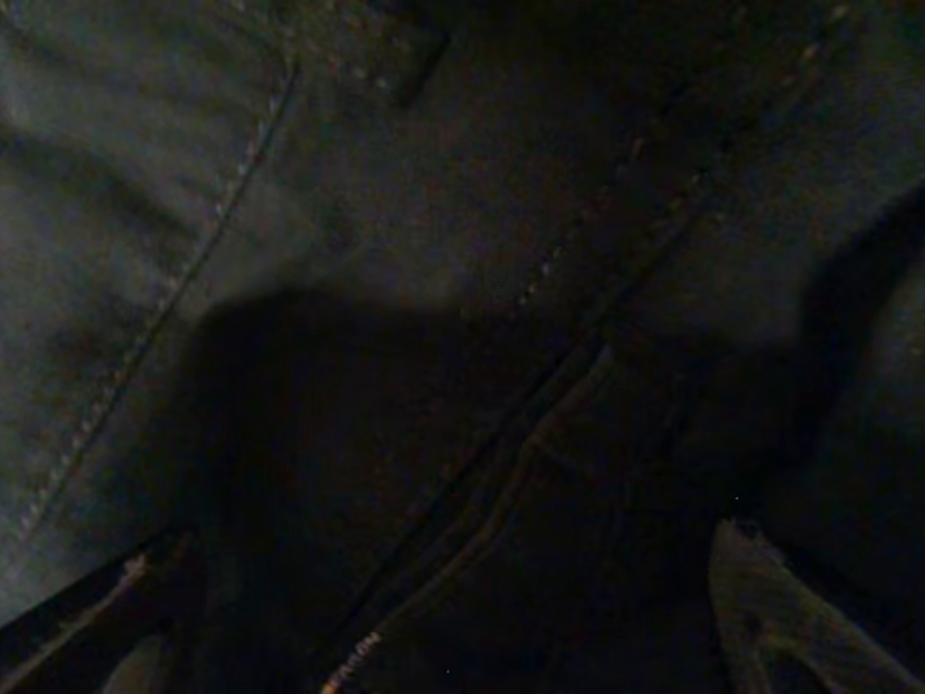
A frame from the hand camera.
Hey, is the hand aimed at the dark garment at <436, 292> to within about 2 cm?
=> no
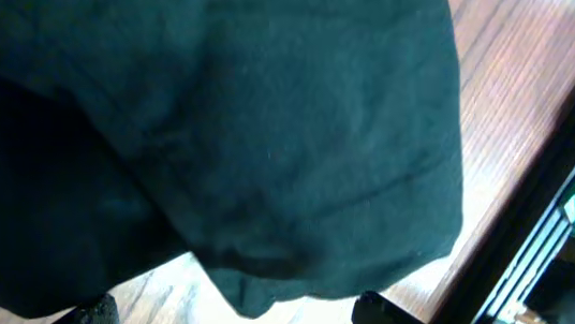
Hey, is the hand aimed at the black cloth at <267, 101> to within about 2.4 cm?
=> no
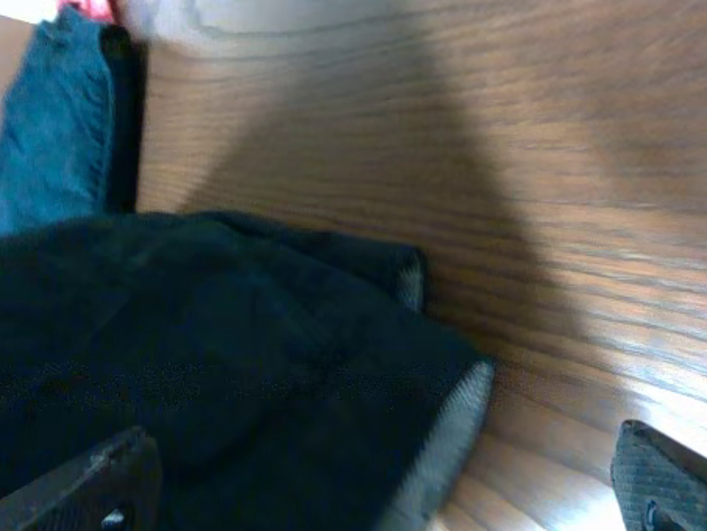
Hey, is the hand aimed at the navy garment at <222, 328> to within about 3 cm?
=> no
